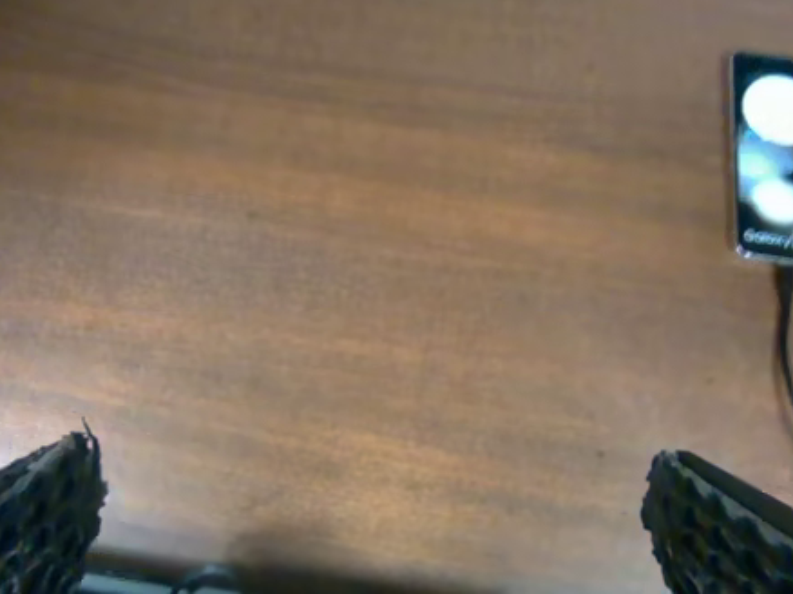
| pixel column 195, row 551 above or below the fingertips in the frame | below |
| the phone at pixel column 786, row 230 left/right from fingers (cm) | right by 28.0 |
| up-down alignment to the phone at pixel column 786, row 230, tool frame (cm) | down by 8.4 |
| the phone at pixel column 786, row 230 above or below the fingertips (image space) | above |
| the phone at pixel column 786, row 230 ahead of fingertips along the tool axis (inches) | 12.2 |
